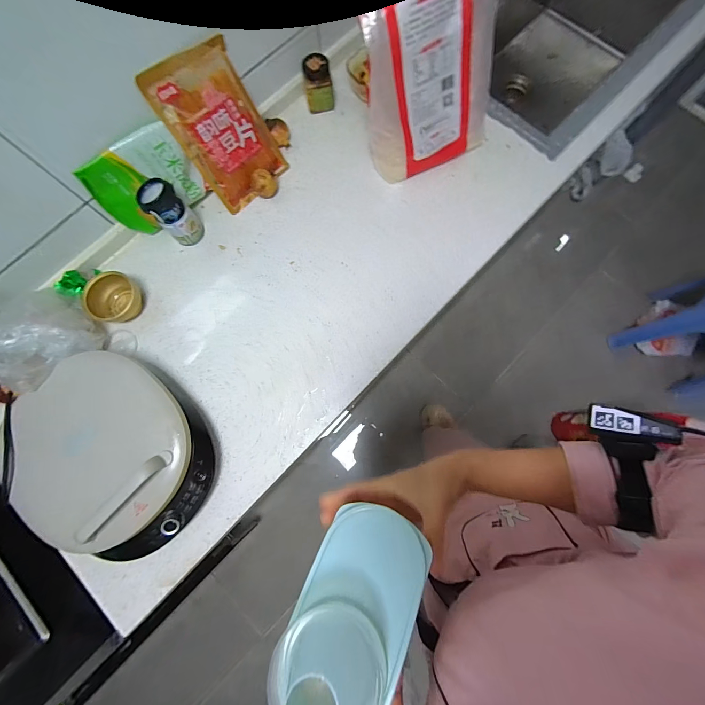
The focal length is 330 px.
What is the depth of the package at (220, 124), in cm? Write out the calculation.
Endpoints: (171, 55), (247, 205)
Real size ≈ 33.3 cm
Size in the image = √((247 - 171)² + (205 - 55)²) = 168 px
Distance from the camera = focal length × real size / size in the image = 330 × 33.3 / 168 = 65.4 cm
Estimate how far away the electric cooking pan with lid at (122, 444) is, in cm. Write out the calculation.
Endpoints: (2, 458), (216, 458)
Real size ≈ 36.8 cm
Size in the image = 216 - 2 = 214 px
Distance from the camera = focal length × real size / size in the image = 330 × 36.8 / 214 = 56.7 cm
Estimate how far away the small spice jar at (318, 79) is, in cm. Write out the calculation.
Endpoints: (313, 52), (323, 112)
Real size ≈ 13.6 cm
Size in the image = √((323 - 313)² + (112 - 52)²) = 61 px
Distance from the camera = focal length × real size / size in the image = 330 × 13.6 / 61 = 73.6 cm
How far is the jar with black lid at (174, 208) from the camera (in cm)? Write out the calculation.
Endpoints: (141, 184), (202, 238)
Real size ≈ 16.2 cm
Size in the image = √((202 - 141)² + (238 - 184)²) = 81 px
Distance from the camera = focal length × real size / size in the image = 330 × 16.2 / 81 = 66.0 cm
